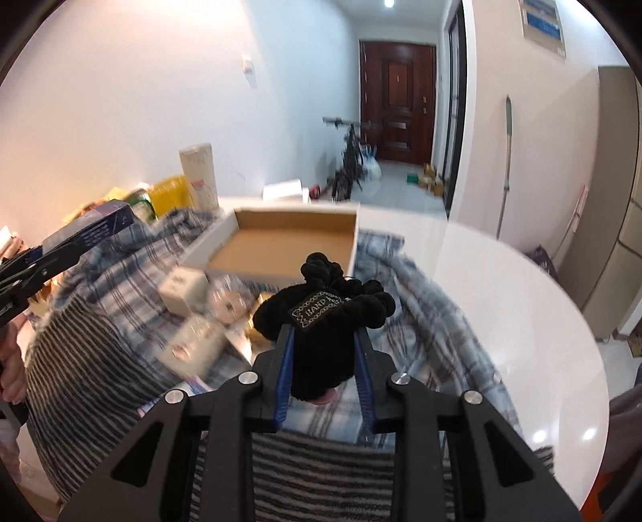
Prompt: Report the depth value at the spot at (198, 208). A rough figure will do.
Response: Roughly 0.55 m.

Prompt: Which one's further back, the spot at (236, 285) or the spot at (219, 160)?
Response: It's the spot at (219, 160).

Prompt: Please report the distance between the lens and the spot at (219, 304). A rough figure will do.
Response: 0.25 m from the camera.

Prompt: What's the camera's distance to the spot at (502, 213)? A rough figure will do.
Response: About 1.16 m.

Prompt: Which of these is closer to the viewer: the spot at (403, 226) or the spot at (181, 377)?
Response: That would be the spot at (181, 377).

